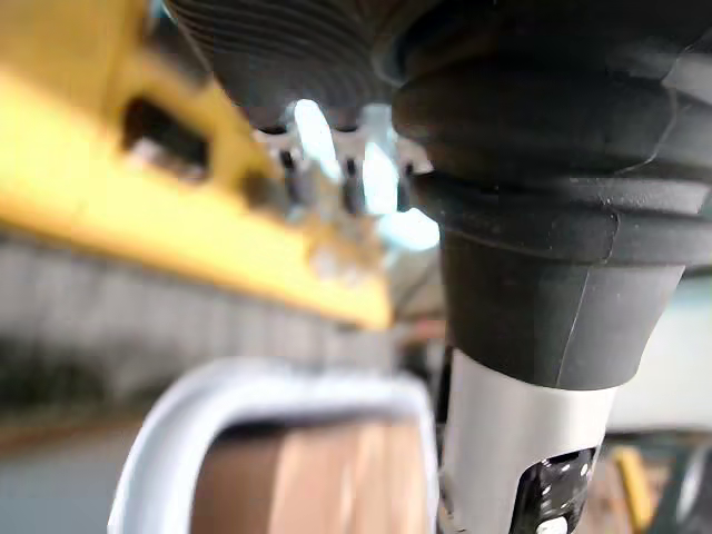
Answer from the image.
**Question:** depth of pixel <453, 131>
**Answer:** about 7.2 cm

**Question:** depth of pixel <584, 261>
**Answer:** about 7.7 cm

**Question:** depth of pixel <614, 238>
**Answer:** about 7.4 cm

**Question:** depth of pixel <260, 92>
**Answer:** about 12.3 cm

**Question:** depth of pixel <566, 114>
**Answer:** about 6.6 cm

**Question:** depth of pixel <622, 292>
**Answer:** about 8.8 cm

